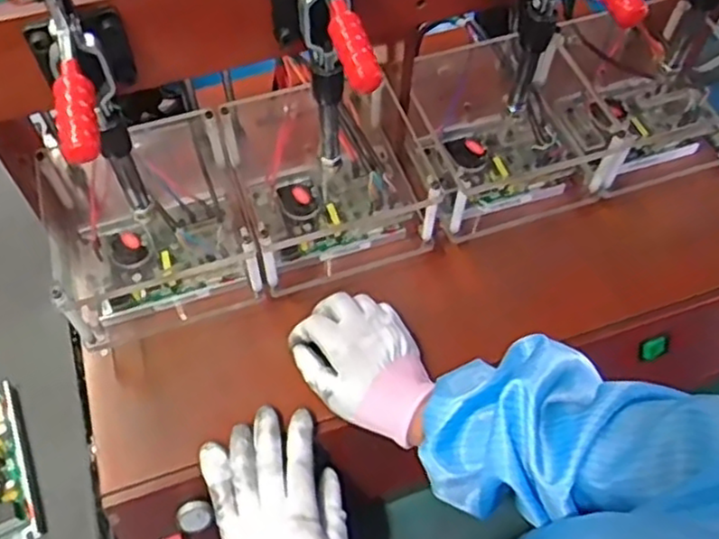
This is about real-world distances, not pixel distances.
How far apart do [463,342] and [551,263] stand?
174 mm

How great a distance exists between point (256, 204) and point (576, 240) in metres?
0.329

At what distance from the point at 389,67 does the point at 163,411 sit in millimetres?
346

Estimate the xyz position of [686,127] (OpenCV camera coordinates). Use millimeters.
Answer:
(320, -141, 673)

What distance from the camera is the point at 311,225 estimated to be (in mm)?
620

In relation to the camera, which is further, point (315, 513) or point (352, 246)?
point (352, 246)

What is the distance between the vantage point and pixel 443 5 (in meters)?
0.487

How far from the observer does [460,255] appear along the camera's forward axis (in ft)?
2.099

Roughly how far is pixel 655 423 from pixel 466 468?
135 millimetres

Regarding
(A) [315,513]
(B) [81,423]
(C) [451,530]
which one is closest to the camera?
(A) [315,513]

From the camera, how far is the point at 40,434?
1.923 feet

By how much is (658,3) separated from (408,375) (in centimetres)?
39.2

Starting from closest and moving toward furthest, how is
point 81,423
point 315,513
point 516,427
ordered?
1. point 516,427
2. point 315,513
3. point 81,423

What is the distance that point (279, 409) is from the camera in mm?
573

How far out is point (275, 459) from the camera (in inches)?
21.38

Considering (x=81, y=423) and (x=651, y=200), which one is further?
(x=651, y=200)

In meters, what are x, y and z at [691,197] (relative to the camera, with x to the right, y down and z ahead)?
(0.318, -0.072, 0.665)

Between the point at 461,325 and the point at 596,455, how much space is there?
19.3 centimetres

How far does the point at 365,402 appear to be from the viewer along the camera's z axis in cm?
54.0

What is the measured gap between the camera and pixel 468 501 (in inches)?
20.66

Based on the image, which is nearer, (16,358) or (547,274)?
(16,358)

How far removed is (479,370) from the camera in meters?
0.537

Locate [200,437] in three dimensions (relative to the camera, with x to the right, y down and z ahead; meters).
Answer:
(-0.130, 0.135, 0.573)
